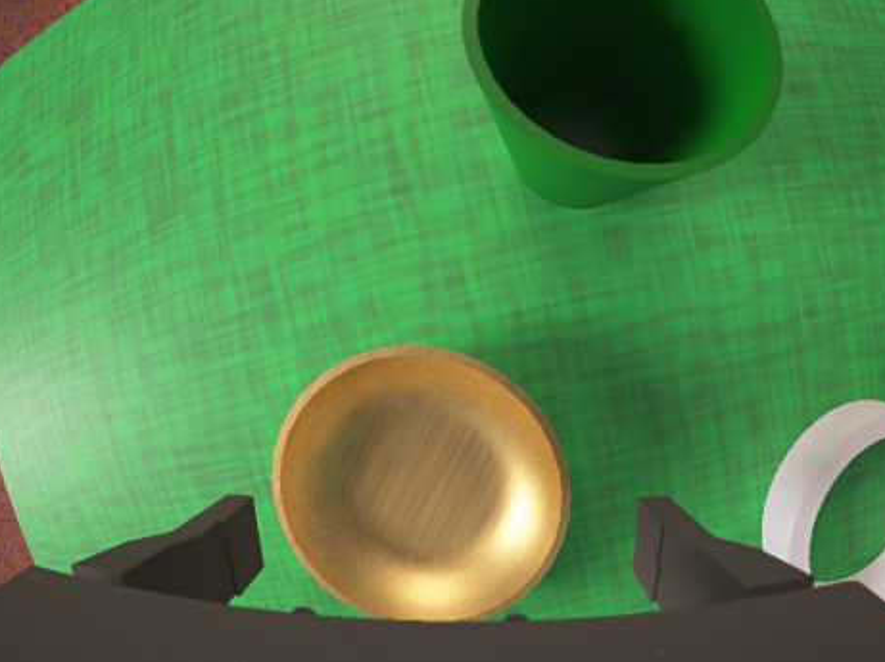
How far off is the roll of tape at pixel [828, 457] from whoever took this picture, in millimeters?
Roughly 163 mm
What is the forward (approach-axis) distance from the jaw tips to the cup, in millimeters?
Roughly 15 mm
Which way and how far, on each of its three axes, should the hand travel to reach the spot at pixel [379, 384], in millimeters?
23 mm left / 38 mm up / 39 mm forward
